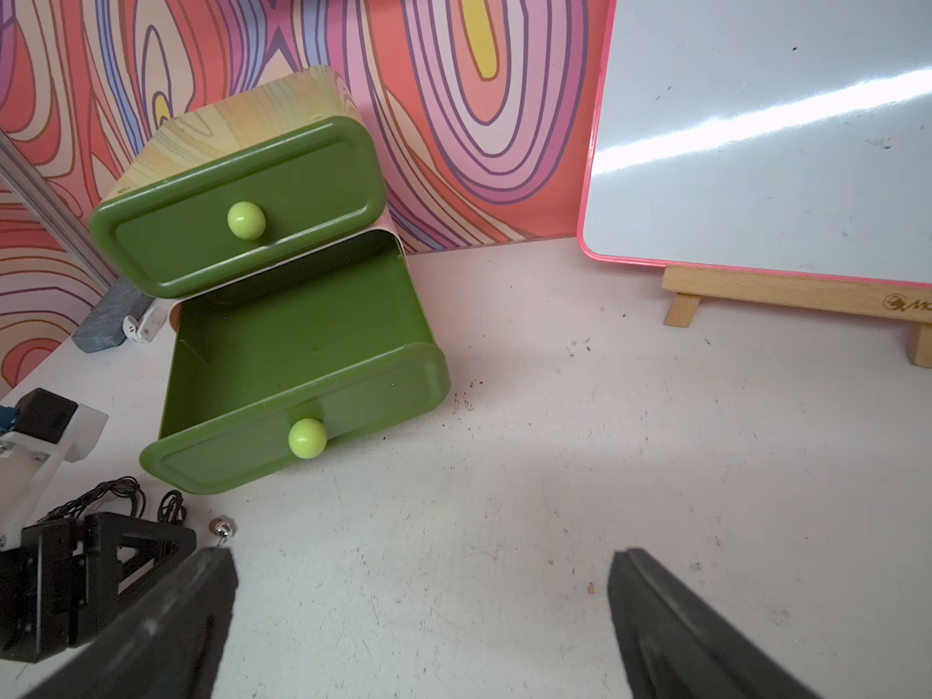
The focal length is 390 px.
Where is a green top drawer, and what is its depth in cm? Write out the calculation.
Position in the image: (309, 176)
Endpoints: (113, 261), (377, 162)
Span in pixels = sqrt((377 - 113)^2 + (261 - 162)^2) = 282 px
Real span ≈ 20.1 cm
Depth = focal length * real span / span in pixels = 390 * 20.1 / 282 = 27.8 cm
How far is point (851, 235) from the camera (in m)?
0.279
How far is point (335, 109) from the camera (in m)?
0.280
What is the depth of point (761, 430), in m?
0.283
